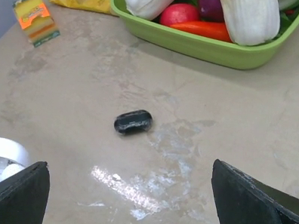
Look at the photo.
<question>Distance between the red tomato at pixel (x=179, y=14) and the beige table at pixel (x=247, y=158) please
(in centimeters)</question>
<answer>About 27.8 centimeters</answer>
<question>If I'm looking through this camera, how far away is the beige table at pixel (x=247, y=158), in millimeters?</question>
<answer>About 458 millimeters</answer>
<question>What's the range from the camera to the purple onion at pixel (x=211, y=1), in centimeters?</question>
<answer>About 50.0 centimeters</answer>
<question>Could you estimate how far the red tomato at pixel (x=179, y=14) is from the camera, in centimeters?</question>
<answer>About 53.3 centimeters</answer>
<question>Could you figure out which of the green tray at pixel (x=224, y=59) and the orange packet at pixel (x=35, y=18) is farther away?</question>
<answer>The orange packet</answer>
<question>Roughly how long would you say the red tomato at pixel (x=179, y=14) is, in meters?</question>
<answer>About 0.069 meters</answer>
